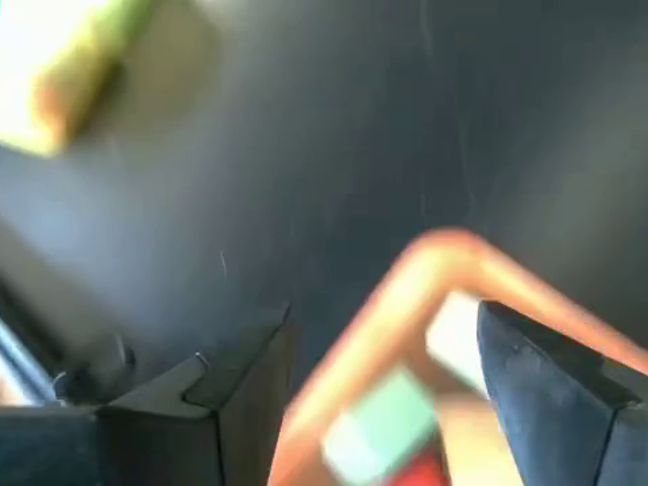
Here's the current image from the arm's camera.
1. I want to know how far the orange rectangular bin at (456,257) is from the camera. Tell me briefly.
It's roughly 8.0 inches from the lens.
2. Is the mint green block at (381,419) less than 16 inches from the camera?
Yep.
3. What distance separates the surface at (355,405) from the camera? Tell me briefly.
Around 8.4 inches.
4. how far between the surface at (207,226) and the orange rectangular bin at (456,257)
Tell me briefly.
The distance is about 5.6 inches.
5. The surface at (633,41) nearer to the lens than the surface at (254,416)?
Nope.
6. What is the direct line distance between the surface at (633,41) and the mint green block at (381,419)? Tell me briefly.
Estimated: 8.7 inches.
